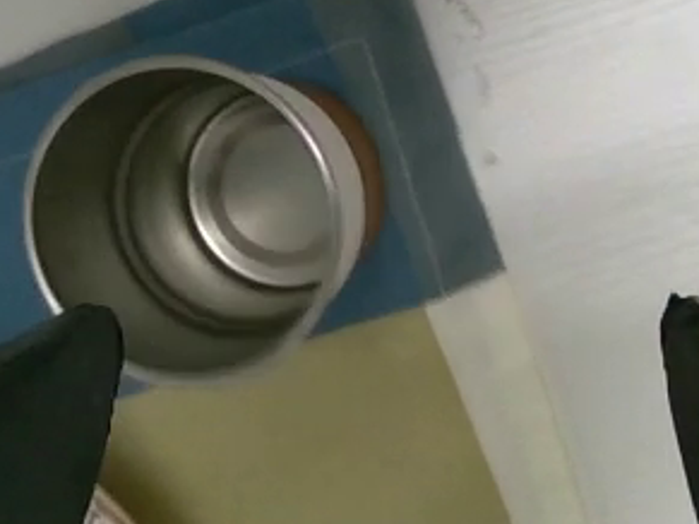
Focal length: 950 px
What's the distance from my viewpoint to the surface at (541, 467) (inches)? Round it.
Around 12 inches.
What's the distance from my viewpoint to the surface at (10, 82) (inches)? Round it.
Around 13 inches.
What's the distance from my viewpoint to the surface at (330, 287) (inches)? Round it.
Around 10 inches.
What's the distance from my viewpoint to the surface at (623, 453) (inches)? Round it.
Around 12 inches.
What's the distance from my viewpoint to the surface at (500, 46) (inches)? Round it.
Around 11 inches.
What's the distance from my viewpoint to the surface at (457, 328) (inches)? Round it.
Around 12 inches.
